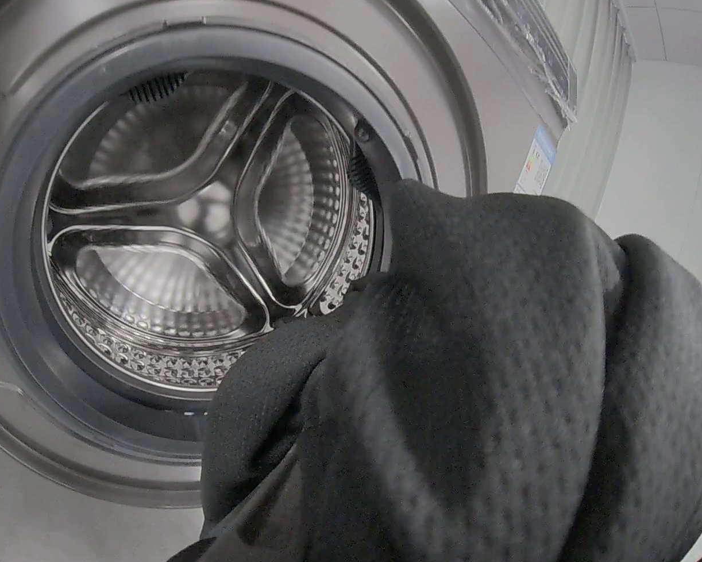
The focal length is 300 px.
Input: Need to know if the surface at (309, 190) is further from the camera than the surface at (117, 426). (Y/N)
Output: Y
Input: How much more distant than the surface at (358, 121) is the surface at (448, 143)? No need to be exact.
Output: about 4 cm
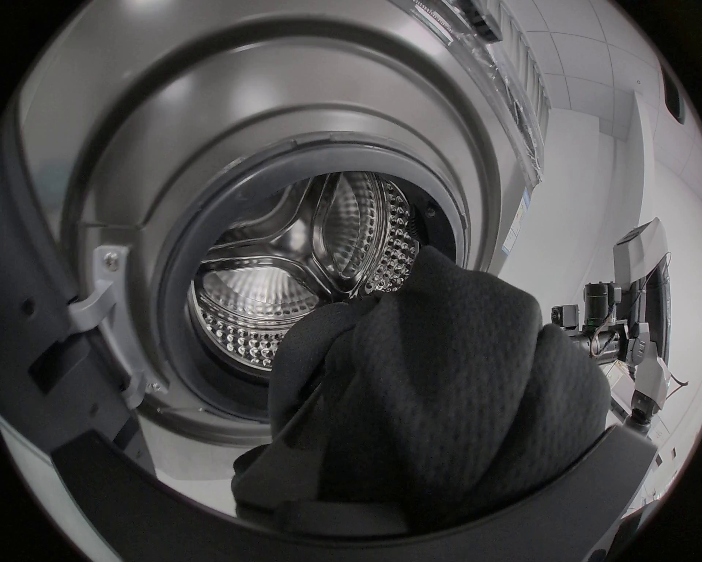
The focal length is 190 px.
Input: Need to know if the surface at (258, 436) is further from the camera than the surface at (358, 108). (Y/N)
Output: Y
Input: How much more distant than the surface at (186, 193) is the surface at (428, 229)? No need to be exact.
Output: about 13 cm
